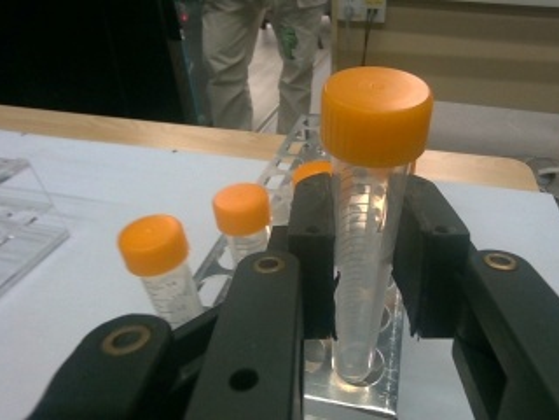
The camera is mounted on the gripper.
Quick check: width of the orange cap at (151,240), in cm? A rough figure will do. 2
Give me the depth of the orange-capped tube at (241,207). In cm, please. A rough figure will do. 14
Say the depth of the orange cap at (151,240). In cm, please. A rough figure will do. 12
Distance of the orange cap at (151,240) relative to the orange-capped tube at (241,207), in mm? 32
